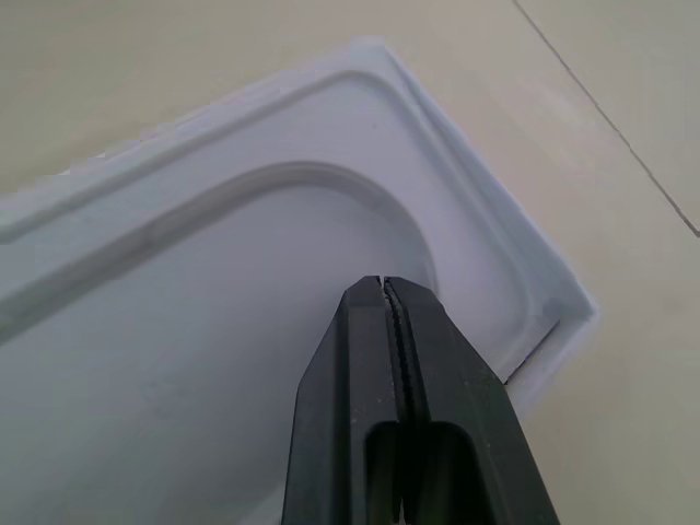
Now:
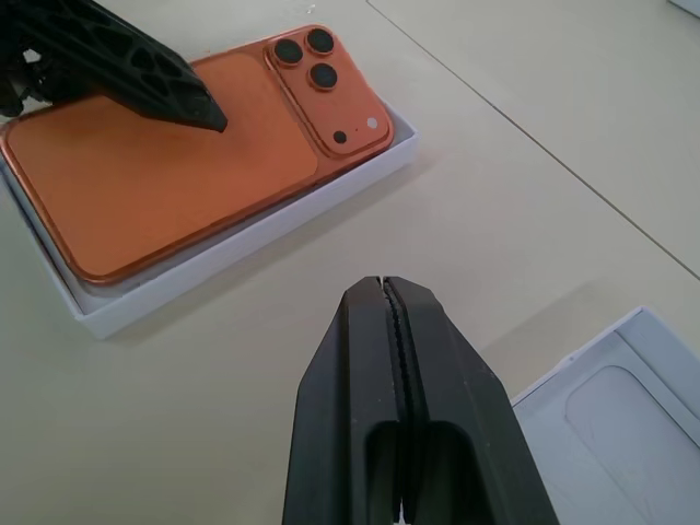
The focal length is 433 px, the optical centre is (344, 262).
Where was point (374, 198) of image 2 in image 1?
hidden
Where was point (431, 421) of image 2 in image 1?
on the gripper
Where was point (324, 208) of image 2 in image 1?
hidden
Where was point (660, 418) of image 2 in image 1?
out of view
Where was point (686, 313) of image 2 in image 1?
out of view
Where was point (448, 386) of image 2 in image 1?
on the gripper
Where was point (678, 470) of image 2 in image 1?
out of view
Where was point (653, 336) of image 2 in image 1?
out of view
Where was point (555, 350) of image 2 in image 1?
out of view
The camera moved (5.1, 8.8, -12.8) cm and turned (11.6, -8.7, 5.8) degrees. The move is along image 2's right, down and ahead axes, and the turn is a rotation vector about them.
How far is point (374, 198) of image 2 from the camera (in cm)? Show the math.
Same point in image 1: hidden, so can't triangulate
Estimated depth ~ 22.8 cm
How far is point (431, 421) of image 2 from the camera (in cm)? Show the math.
Same point in image 1: it moves with the camera, so can't triangulate
Estimated depth ~ 5.8 cm
